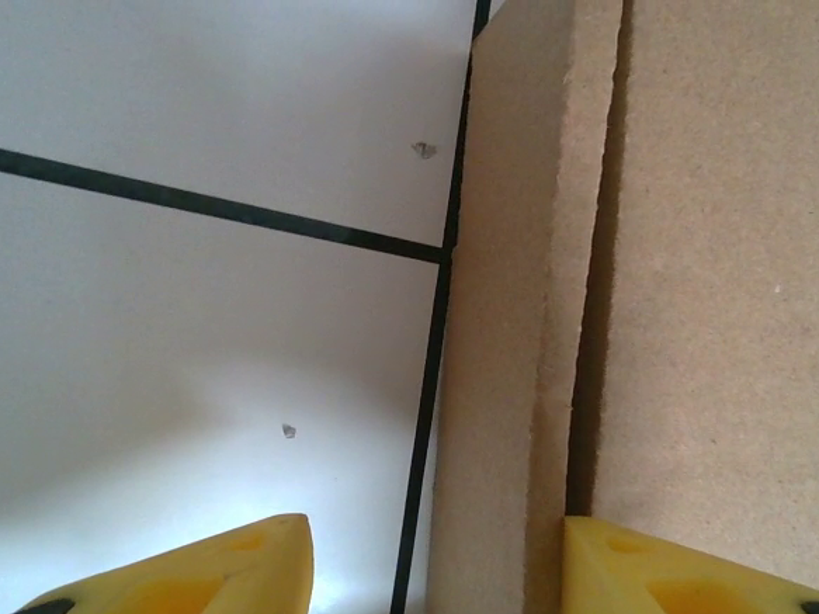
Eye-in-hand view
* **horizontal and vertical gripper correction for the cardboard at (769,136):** right by 6.2 centimeters, then up by 6.1 centimeters
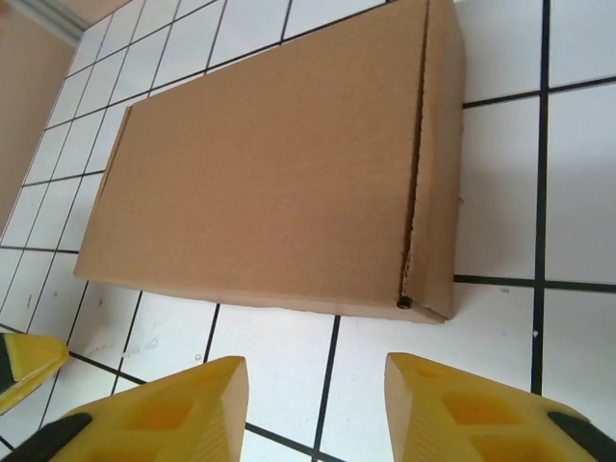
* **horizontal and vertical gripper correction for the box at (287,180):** left by 1.3 centimeters, then up by 0.8 centimeters
